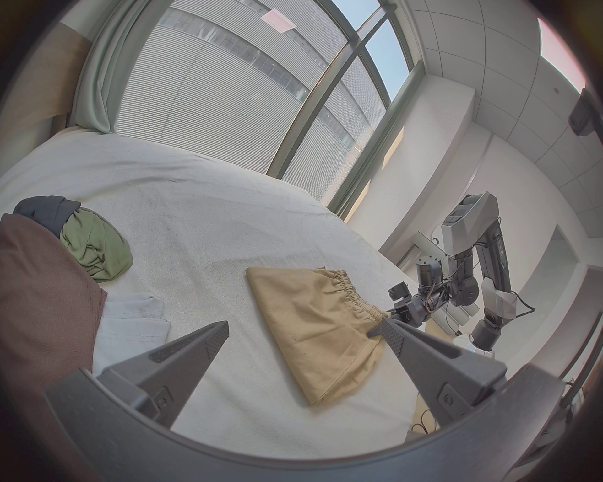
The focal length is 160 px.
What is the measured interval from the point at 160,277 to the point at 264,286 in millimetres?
171

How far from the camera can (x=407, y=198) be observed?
1.702 metres

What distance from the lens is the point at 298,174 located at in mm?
1601

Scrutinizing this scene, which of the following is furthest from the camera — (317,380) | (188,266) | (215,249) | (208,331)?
(215,249)

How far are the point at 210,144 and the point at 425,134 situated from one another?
7.699 feet

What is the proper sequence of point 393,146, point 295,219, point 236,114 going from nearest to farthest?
point 295,219 < point 236,114 < point 393,146

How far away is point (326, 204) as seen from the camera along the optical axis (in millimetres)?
2203

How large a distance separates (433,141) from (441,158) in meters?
0.259

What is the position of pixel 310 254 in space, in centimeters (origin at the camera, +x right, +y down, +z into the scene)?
(3.0, 4.3, 51.1)

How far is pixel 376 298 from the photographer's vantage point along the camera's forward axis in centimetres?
49.3

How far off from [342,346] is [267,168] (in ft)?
5.084

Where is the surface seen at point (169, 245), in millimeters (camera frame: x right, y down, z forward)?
(-240, 8, 246)

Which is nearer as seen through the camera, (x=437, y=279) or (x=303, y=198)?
(x=437, y=279)

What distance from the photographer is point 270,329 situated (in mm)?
235

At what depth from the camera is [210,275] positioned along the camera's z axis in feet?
0.832

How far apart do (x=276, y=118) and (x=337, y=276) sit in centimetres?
138.8

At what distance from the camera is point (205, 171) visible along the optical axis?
0.653 m

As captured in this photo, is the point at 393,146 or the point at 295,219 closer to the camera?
the point at 295,219

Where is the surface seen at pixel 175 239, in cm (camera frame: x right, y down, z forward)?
(-24.2, -0.4, 26.6)

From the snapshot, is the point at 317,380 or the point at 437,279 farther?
the point at 437,279

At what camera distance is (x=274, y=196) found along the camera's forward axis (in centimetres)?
86.2

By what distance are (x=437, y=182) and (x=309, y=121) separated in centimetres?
193.2

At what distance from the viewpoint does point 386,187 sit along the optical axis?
6.132ft
